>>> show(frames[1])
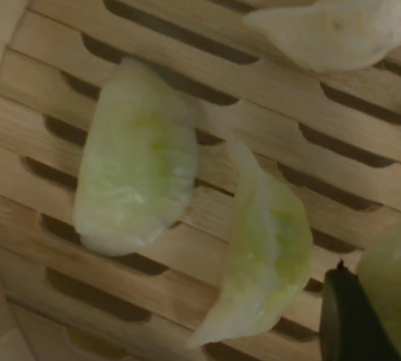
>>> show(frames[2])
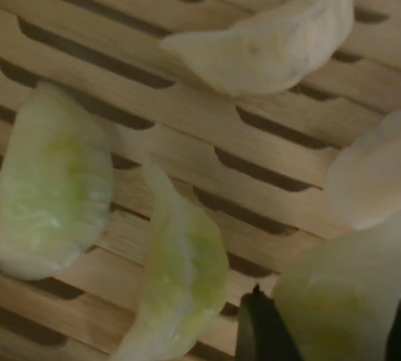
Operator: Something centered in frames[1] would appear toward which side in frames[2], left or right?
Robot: Left.
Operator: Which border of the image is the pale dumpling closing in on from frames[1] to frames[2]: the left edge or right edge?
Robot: Left edge.
